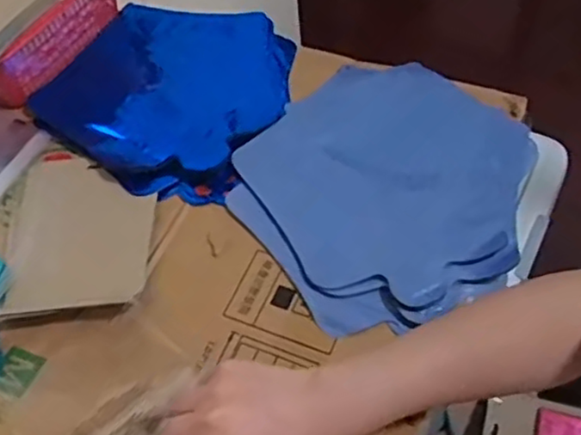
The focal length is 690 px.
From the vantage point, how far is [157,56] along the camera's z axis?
2.298 feet

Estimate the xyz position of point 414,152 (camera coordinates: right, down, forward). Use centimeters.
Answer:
(11.0, -5.8, 60.7)

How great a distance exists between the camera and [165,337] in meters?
0.525

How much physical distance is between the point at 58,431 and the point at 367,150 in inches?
13.27

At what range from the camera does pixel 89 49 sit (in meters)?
0.726

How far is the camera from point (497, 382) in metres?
0.438

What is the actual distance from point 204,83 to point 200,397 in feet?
1.128

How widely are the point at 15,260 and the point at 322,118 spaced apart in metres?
0.292

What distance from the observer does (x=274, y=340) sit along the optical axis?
0.524 m

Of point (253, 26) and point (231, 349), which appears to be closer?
point (231, 349)

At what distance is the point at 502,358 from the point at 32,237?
0.394 metres

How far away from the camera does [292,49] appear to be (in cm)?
71.3

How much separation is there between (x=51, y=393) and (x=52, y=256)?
0.402 ft

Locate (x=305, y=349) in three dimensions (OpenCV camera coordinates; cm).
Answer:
(1.1, 10.0, 51.9)

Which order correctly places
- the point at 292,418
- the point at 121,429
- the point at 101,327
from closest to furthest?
the point at 292,418
the point at 121,429
the point at 101,327

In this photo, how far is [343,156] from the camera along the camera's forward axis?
618mm

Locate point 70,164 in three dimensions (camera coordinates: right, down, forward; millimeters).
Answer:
(-203, -49, 640)

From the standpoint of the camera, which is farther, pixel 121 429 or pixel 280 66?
pixel 280 66

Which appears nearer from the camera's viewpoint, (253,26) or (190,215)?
(190,215)

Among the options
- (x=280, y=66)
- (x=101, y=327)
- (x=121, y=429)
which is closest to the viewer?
(x=121, y=429)

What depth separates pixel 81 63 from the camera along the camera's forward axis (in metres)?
0.706

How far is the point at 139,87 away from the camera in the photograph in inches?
26.67

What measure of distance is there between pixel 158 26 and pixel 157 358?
37.7cm
